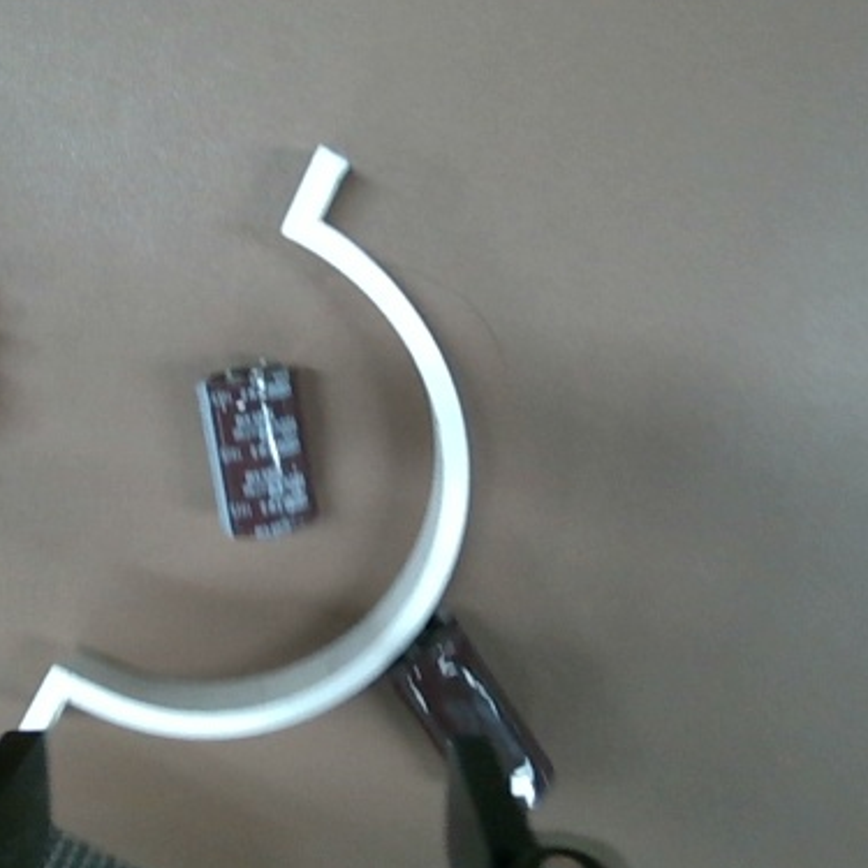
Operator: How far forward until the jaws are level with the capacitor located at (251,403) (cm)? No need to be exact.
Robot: Around 10 cm to go.
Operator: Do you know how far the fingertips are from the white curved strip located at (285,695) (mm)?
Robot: Roughly 112 mm.
